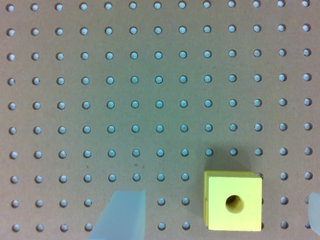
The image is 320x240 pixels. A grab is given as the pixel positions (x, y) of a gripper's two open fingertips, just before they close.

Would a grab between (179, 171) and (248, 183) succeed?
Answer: No

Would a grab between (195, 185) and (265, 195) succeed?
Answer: Yes

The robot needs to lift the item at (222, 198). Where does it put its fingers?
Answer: [[195, 196], [264, 197]]

